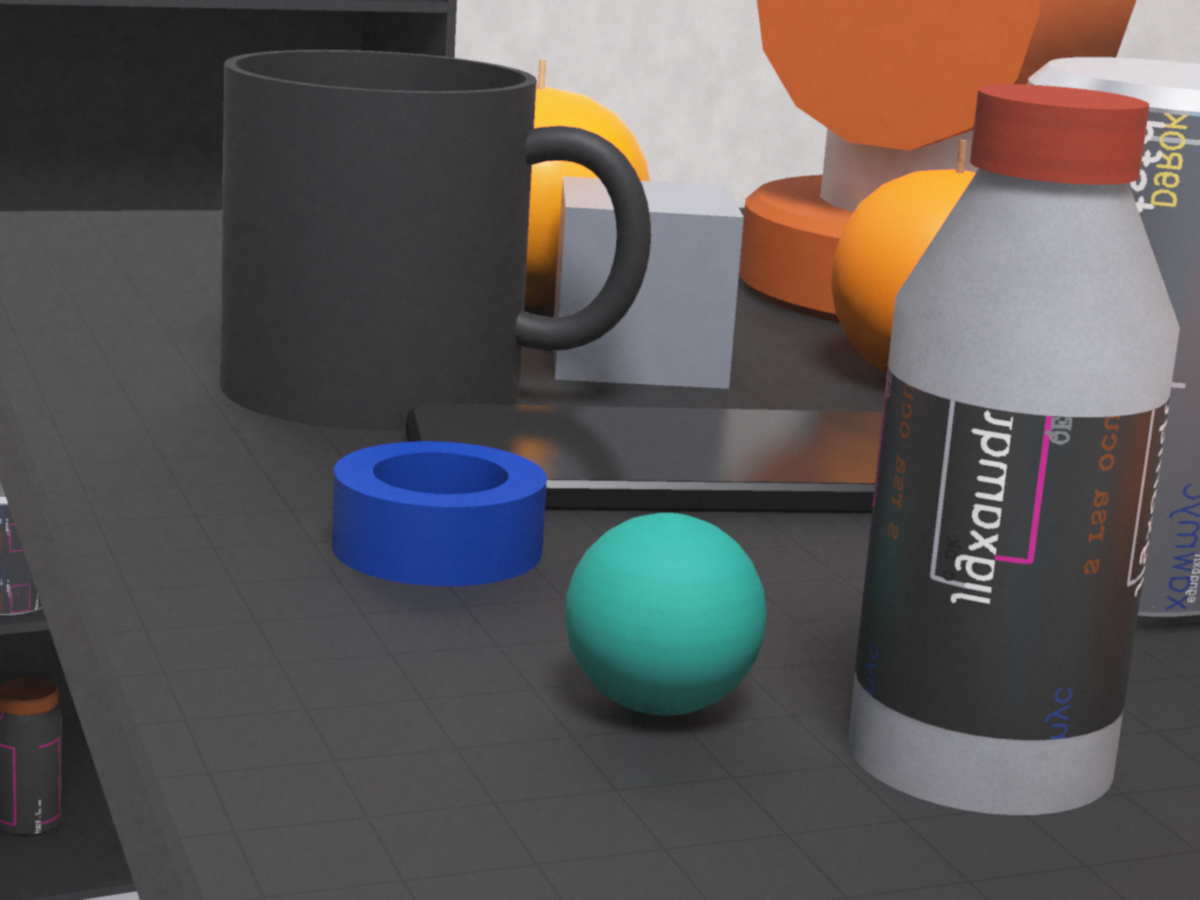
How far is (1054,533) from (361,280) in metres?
0.262

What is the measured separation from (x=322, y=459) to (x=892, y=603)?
219mm

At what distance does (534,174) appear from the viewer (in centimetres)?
71.1

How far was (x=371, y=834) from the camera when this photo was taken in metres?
0.369

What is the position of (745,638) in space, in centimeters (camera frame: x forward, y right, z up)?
(41.0, 2.8, -3.6)

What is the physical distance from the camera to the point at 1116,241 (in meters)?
0.372

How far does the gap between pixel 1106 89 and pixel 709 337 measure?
21.8cm

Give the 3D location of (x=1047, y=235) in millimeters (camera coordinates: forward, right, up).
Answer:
(370, 77, 37)

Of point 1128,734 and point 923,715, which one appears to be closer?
point 923,715

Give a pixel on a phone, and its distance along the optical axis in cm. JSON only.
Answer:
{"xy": [676, 455], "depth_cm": 56.7}

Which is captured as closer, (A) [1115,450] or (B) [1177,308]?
(A) [1115,450]

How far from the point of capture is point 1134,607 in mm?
394

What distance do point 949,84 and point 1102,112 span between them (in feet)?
1.222

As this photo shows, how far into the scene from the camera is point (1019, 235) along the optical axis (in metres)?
0.371

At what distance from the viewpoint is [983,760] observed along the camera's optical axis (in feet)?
1.278

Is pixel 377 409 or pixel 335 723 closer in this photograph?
pixel 335 723

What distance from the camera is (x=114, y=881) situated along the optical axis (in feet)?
6.452

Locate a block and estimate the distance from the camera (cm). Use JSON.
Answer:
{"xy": [672, 294], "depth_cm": 65.7}

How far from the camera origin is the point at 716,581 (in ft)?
1.335
